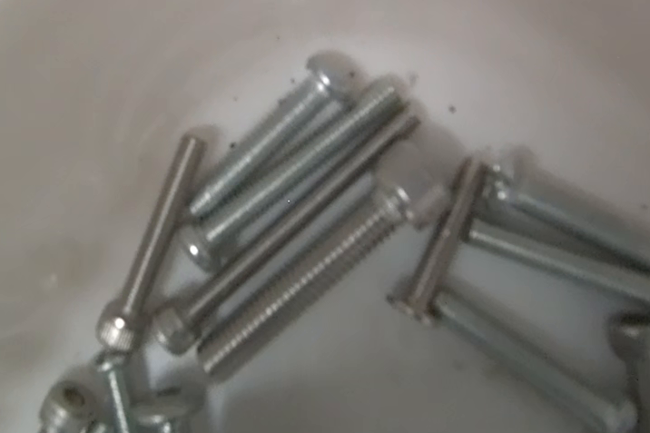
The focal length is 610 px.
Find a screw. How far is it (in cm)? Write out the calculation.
Location: (408, 196)
Endpoints: (220, 379), (429, 166)
Span in the image = √((429 − 220)² + (379 − 166)²) = 298 px
True span ≈ 5.0 cm
Depth = focal length × true span ÷ span in the image = 610 × 5.0 ÷ 298 = 10.2 cm
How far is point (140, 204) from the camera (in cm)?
10.8
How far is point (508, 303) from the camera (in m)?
0.103
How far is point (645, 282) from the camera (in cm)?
9.9
